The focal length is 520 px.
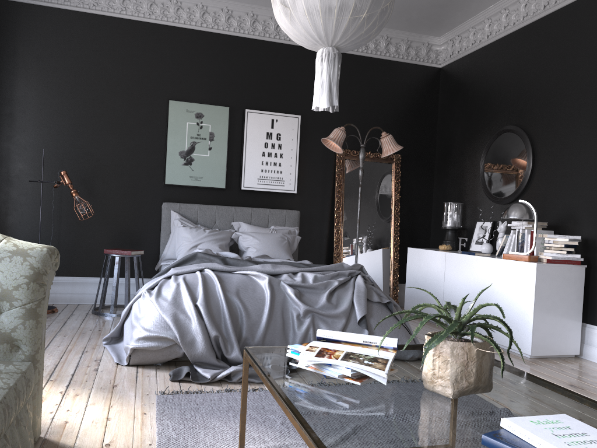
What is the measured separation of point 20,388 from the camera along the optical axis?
213cm

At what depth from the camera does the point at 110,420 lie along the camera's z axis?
281 cm

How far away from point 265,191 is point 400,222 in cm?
206

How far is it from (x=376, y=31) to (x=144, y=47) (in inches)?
163

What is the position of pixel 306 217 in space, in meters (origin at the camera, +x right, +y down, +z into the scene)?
(0.11, -0.23, 7.10)

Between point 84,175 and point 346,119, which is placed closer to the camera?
point 84,175

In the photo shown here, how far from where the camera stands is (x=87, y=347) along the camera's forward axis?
4.28 metres

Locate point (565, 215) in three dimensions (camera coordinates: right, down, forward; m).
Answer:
(2.70, -0.19, 5.21)

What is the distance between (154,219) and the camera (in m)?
6.53

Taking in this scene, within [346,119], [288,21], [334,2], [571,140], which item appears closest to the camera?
[334,2]

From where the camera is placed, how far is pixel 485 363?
1.74 metres

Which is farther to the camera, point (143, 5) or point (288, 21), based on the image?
point (143, 5)

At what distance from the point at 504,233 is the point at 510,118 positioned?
1437mm

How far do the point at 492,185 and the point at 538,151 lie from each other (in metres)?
0.79

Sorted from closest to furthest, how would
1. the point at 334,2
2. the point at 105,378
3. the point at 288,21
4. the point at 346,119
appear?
the point at 334,2 → the point at 288,21 → the point at 105,378 → the point at 346,119

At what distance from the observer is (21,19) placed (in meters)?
6.03

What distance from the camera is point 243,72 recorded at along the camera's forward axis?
6788mm

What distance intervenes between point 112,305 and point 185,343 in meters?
2.26

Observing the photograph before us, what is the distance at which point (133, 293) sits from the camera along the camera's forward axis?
6469 millimetres

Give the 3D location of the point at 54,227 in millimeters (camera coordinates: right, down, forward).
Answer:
(-2931, -79, 6210)

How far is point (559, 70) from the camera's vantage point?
539 cm

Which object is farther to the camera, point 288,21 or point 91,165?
point 91,165

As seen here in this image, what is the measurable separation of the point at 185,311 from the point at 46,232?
3.21 m
